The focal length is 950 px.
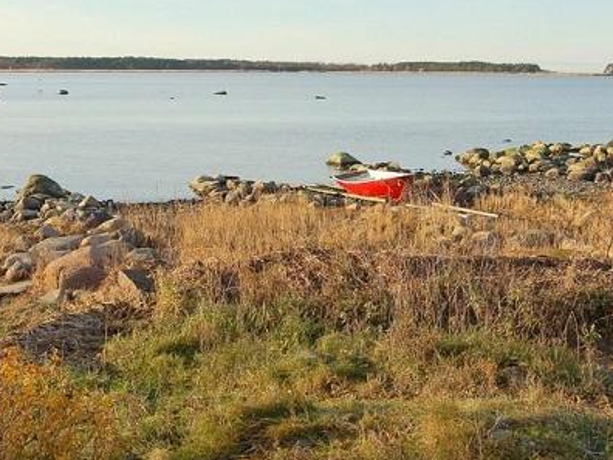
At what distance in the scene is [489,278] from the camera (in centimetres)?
934

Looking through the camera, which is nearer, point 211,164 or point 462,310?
point 462,310

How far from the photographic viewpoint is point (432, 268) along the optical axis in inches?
376

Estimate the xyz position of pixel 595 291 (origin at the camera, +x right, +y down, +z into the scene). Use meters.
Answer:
(2.67, 0.57, 9.03)

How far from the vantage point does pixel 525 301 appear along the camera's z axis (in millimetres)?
8694

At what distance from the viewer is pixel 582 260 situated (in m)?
10.5

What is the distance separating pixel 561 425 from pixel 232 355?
10.00 feet

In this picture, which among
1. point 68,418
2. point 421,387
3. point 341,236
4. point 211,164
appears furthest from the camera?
point 211,164

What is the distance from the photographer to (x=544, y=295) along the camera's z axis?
29.2 feet

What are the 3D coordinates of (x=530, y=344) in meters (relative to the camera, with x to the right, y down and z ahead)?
(1.81, 0.93, 7.87)

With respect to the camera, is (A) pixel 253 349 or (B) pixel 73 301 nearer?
(A) pixel 253 349

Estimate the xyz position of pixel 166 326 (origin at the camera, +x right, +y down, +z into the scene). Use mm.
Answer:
(-1329, 911, 8997)

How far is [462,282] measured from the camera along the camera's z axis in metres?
9.15

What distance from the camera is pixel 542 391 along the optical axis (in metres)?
6.83

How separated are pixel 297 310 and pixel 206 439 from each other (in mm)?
2999

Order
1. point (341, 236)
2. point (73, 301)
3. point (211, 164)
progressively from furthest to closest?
1. point (211, 164)
2. point (341, 236)
3. point (73, 301)

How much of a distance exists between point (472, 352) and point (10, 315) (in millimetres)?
6581

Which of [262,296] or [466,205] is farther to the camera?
[466,205]

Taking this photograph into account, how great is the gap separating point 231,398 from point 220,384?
66 cm

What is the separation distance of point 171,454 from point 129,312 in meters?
4.27

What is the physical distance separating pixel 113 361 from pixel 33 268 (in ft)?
24.2

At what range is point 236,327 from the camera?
8.75m

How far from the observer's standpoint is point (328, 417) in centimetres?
638
